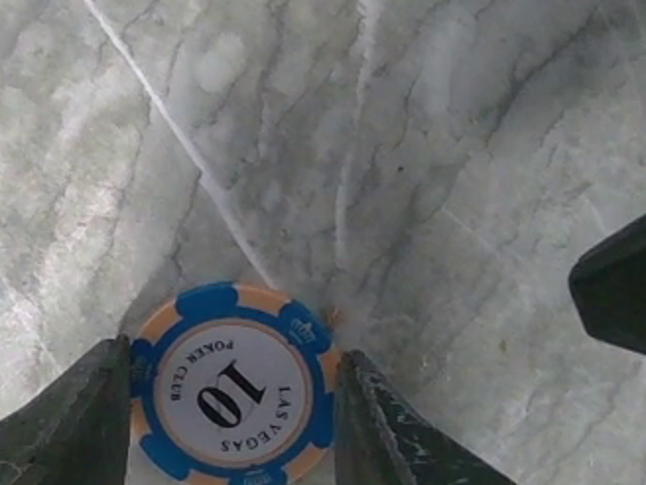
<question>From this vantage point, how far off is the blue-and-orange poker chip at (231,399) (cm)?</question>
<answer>15.0</answer>
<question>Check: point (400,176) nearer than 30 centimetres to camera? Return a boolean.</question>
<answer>true</answer>
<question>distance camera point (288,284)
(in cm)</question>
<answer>15.0</answer>
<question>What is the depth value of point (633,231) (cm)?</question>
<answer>9.2</answer>
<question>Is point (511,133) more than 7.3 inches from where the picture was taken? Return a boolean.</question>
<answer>false</answer>
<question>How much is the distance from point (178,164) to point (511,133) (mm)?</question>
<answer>56</answer>
